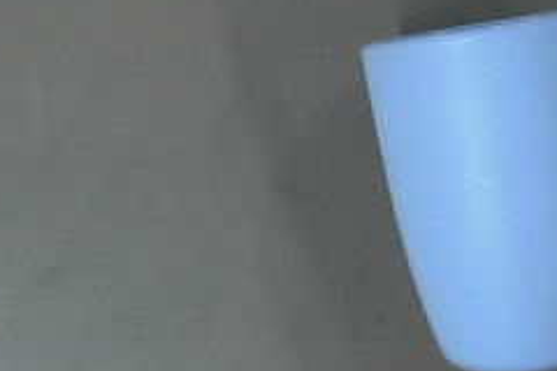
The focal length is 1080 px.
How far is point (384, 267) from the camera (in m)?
0.388
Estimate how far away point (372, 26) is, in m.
0.381
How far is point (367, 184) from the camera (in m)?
0.386
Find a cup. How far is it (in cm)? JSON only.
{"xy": [495, 117], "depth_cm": 31.3}
